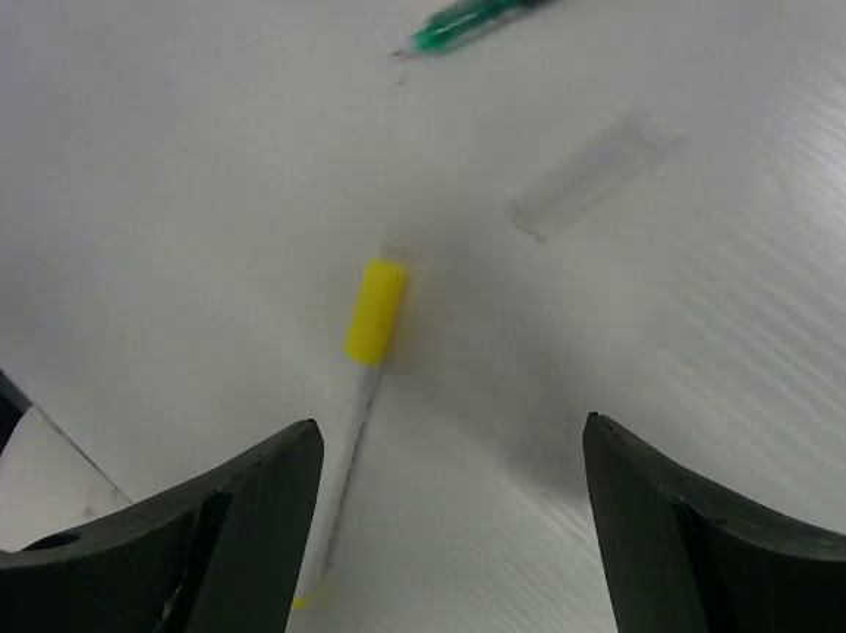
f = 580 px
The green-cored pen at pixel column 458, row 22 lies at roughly 157 millimeters from the camera.
